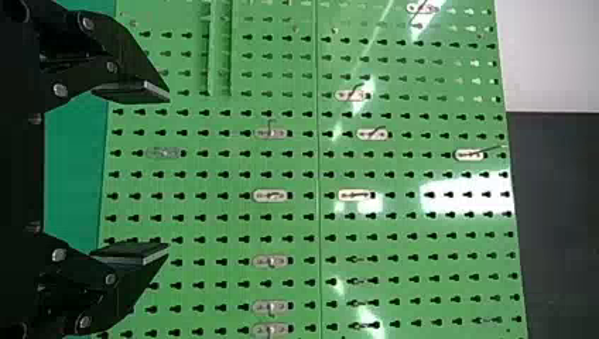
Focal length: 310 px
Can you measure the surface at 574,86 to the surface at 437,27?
Around 555 millimetres
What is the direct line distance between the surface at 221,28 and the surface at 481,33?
Around 762 millimetres
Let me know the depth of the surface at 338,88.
Around 845 millimetres
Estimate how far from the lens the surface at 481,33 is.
Around 902 millimetres
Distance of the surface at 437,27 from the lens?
Around 892 millimetres
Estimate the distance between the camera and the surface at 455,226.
Around 819 millimetres
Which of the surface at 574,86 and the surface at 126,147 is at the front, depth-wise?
The surface at 126,147
